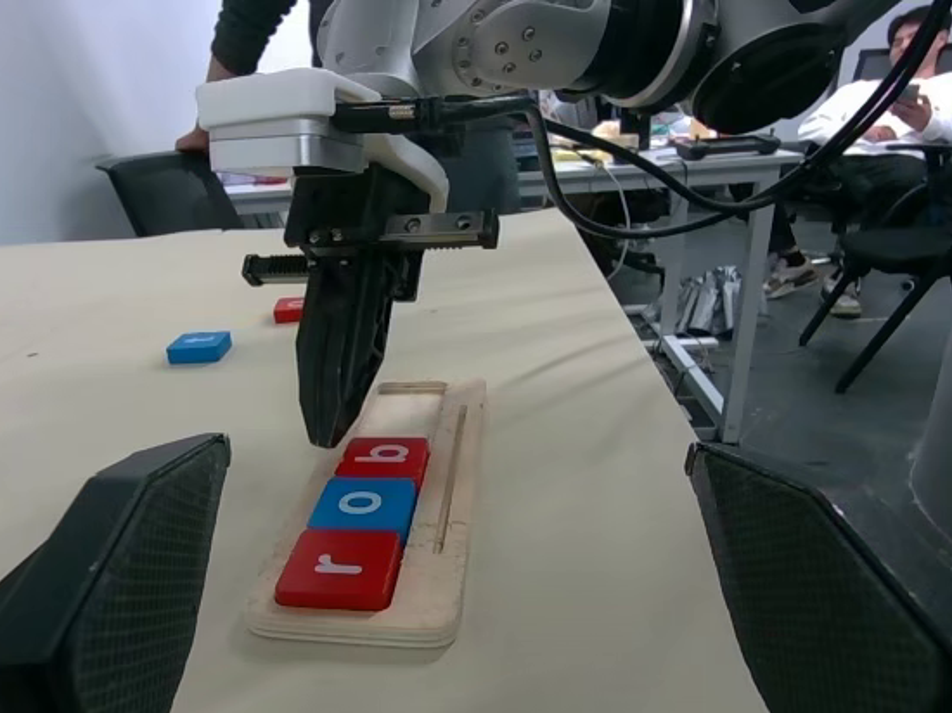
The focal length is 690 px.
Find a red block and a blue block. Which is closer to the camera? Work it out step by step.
Red block: pixel (338, 570), depth ~ 18.7 cm
Blue block: pixel (196, 346), depth ~ 37.5 cm
Comparison: 18.7 < 37.5
Closer to the camera: red block
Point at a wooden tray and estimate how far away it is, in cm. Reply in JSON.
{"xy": [438, 411], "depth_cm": 27.8}
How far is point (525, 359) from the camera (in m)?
0.34
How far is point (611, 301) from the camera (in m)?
0.41
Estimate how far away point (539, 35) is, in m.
0.26
